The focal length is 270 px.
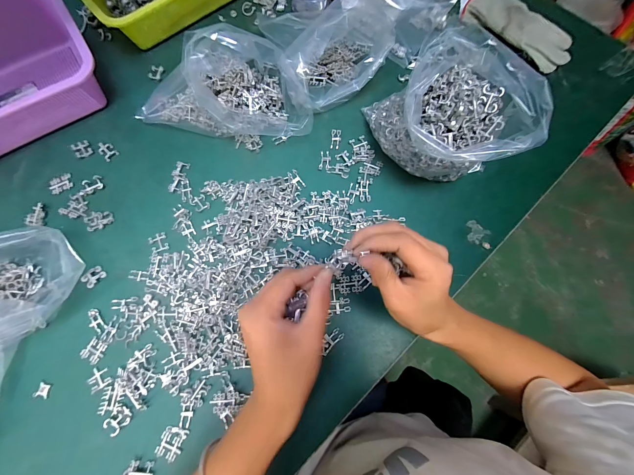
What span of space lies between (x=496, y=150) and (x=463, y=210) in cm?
13.9

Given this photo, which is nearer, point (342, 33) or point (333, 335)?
point (333, 335)

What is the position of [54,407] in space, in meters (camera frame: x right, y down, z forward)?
(-0.333, 0.216, 0.345)

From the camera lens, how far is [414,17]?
487 mm

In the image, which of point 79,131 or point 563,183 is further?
point 563,183

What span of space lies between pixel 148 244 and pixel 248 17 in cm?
44.2

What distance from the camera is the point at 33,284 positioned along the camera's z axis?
375 millimetres

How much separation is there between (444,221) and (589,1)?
1.179m

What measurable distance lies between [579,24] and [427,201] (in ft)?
1.412

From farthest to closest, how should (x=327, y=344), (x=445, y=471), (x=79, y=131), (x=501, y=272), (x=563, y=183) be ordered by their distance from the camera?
1. (x=563, y=183)
2. (x=501, y=272)
3. (x=79, y=131)
4. (x=327, y=344)
5. (x=445, y=471)

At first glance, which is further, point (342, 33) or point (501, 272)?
point (501, 272)

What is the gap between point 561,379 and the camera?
27.9 centimetres

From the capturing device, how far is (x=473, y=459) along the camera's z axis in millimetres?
215

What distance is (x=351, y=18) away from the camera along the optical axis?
0.480 metres

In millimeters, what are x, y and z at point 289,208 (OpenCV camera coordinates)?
(-39, -42, 393)

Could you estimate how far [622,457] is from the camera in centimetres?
17.9

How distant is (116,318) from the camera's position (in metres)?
0.365

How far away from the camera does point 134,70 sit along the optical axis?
458 mm

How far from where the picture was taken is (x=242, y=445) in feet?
0.716

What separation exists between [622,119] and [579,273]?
65.1 centimetres

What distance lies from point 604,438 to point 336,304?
9.99 inches

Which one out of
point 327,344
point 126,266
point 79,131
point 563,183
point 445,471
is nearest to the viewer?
point 445,471

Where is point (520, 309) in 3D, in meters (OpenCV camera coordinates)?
(0.818, 0.288, 1.097)
